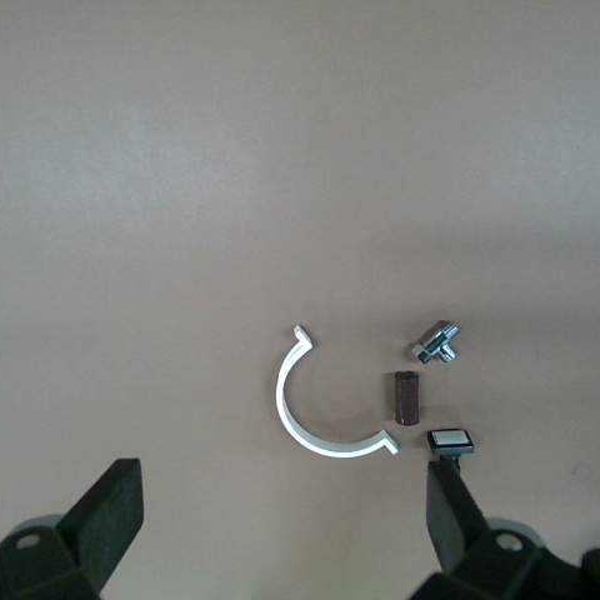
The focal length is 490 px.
The gripper's remaining advance to be level with the dark brown cylinder is 16 inches.
Compared with the fingertips, the dark brown cylinder sits off to the side by 5 inches to the right.
